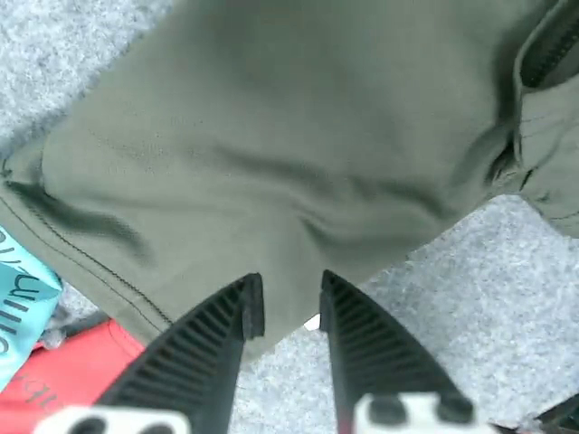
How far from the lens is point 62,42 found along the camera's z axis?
0.179 m

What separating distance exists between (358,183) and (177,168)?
8.2 cm

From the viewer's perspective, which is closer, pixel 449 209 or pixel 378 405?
pixel 378 405

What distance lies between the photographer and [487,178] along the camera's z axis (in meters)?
0.188

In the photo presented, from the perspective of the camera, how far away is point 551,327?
9.44 inches

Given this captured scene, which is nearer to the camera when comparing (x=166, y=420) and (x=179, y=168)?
(x=166, y=420)

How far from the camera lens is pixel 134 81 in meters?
0.174

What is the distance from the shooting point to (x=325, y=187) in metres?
0.190

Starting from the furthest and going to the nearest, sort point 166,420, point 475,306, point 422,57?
point 475,306
point 422,57
point 166,420

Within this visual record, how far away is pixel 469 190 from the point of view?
0.192m

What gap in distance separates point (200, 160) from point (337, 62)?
0.071 meters

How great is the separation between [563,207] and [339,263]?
108 millimetres

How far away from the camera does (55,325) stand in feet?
0.768

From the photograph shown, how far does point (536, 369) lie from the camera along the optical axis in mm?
254

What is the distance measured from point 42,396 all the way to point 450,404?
0.249 m

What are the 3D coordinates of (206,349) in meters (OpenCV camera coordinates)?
(-0.018, 0.032, 0.099)

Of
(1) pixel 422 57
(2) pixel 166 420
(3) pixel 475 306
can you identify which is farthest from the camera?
(3) pixel 475 306

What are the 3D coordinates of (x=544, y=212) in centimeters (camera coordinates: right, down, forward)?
(12.7, -0.1, 19.9)

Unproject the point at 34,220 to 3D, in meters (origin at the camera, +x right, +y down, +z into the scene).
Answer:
(-0.114, 0.003, 0.192)

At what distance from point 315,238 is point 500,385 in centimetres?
16.4

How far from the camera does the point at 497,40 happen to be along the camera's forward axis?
16.4 centimetres

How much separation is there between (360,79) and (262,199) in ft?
0.221
